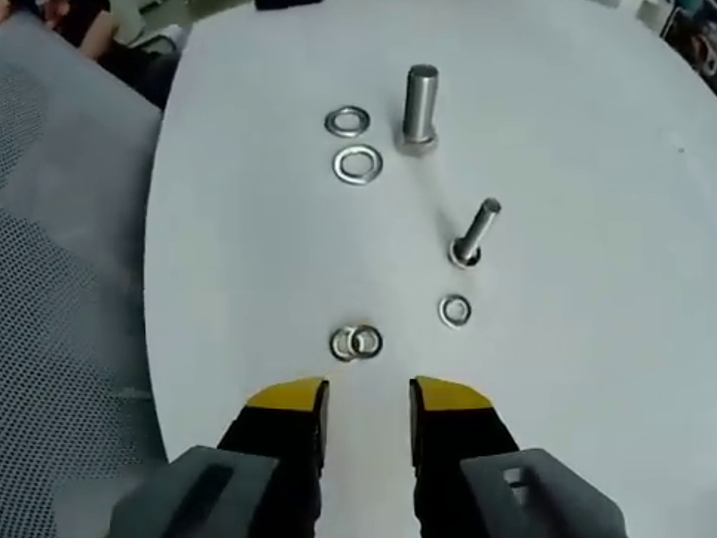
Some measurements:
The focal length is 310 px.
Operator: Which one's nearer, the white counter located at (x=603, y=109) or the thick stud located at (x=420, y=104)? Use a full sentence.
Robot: Of the white counter located at (x=603, y=109) and the thick stud located at (x=420, y=104), nearest the camera position is the thick stud.
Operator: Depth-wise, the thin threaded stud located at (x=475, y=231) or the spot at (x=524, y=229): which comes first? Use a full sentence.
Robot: Between the thin threaded stud located at (x=475, y=231) and the spot at (x=524, y=229), the one that comes first in depth is the thin threaded stud located at (x=475, y=231).
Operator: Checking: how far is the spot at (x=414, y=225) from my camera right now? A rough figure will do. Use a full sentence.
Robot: The distance between the camera and the spot at (x=414, y=225) comes out to 197 mm.
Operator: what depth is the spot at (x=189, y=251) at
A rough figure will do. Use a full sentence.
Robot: From the viewpoint of this photo, the spot at (x=189, y=251) is 199 mm away.
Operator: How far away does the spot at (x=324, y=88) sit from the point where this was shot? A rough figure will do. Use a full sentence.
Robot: The spot at (x=324, y=88) is at a depth of 251 mm.
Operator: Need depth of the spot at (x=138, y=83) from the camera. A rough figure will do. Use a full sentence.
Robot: The spot at (x=138, y=83) has a depth from the camera of 570 mm.
